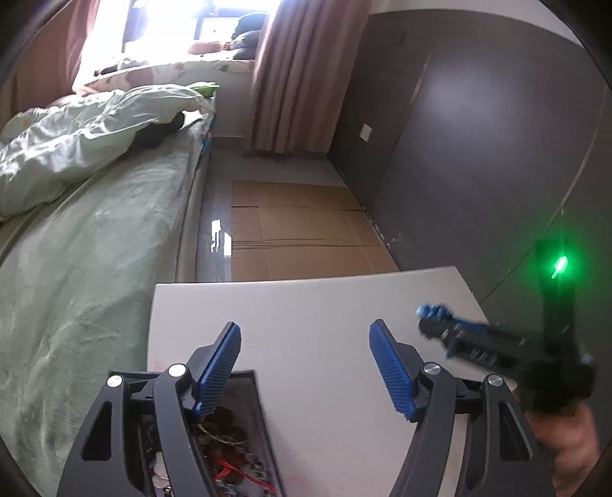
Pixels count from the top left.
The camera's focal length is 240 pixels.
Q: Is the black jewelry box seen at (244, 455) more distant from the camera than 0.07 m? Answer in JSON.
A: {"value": true}
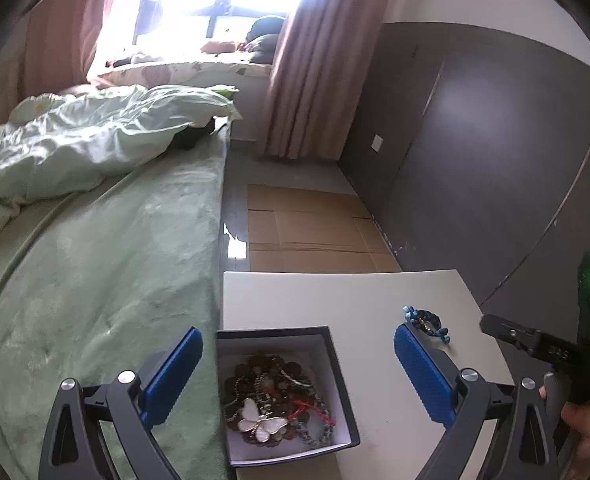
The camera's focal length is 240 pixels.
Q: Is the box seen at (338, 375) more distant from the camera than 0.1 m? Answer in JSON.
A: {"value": true}
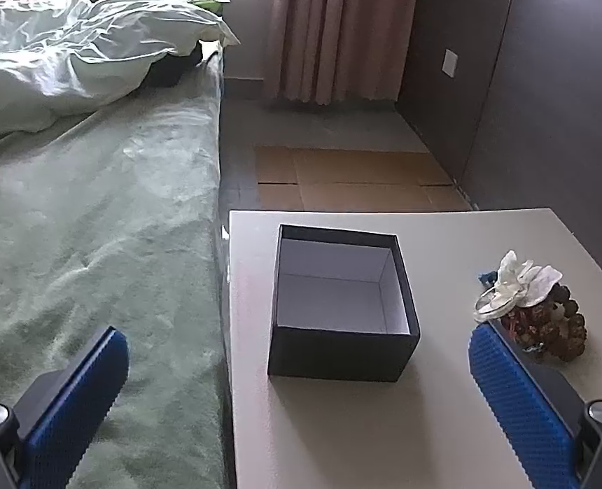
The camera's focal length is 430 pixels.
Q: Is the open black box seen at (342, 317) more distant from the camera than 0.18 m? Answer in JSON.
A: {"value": true}
